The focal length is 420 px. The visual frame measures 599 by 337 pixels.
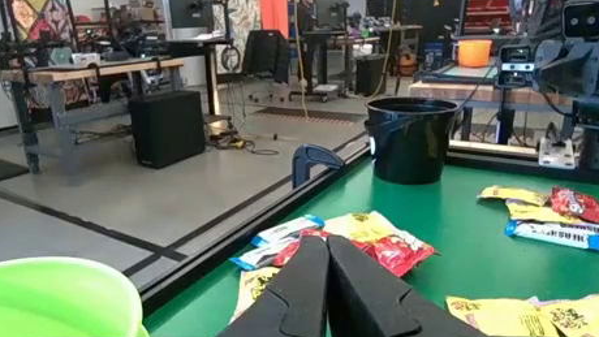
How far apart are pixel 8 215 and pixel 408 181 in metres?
3.010

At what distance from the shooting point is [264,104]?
5801 mm

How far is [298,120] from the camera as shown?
202.05 inches

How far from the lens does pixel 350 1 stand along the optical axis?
17.315ft

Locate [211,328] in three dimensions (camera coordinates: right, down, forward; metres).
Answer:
(-0.075, 0.136, 0.350)

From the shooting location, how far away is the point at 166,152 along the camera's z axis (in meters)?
3.646

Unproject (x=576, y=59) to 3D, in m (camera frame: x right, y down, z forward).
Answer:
(0.317, -0.125, 0.492)

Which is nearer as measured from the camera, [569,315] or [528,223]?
[569,315]

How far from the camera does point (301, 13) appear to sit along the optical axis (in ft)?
16.909

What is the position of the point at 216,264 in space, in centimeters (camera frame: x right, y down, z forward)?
(-8.8, 10.2, 44.2)

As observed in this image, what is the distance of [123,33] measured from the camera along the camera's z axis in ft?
12.794

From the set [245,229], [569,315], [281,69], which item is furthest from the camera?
[281,69]

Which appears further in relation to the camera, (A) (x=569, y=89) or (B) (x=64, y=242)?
(B) (x=64, y=242)

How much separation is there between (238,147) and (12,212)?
1985mm

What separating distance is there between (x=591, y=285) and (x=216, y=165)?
3411 mm

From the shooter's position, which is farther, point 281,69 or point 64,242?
point 281,69

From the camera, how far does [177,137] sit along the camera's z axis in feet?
12.252

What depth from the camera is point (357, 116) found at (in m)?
5.198

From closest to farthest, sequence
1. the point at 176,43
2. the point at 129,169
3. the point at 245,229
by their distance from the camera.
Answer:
the point at 245,229
the point at 129,169
the point at 176,43

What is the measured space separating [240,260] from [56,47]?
3.663 meters

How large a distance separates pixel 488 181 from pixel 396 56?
15.726ft

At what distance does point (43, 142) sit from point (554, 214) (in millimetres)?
4274

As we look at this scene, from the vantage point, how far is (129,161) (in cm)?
382.1
